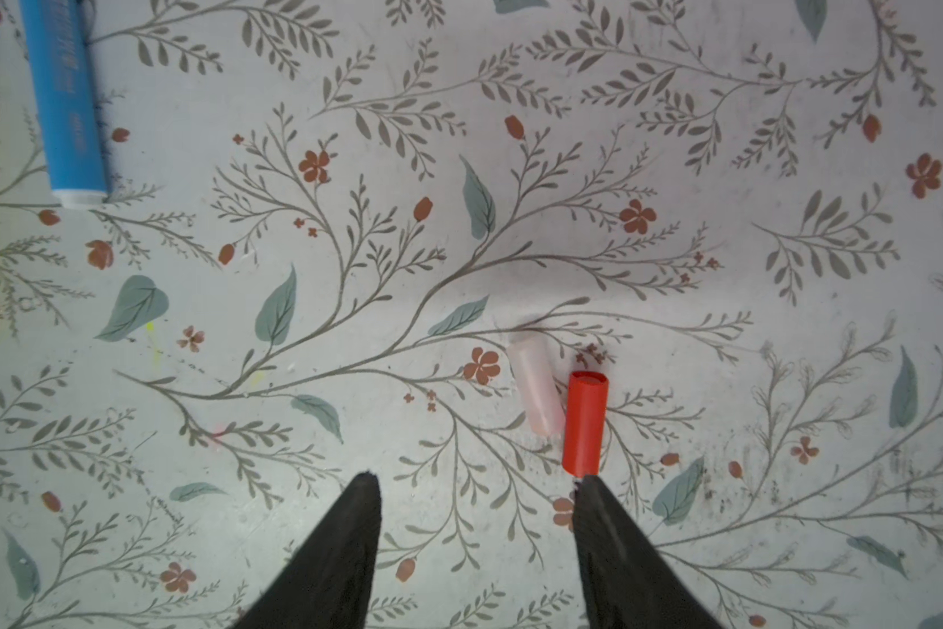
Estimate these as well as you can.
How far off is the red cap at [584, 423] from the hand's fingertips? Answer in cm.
7.3 cm
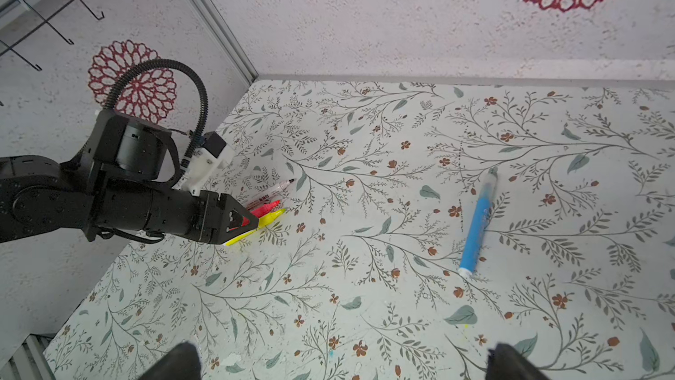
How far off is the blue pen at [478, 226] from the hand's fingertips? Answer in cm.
31.5 cm
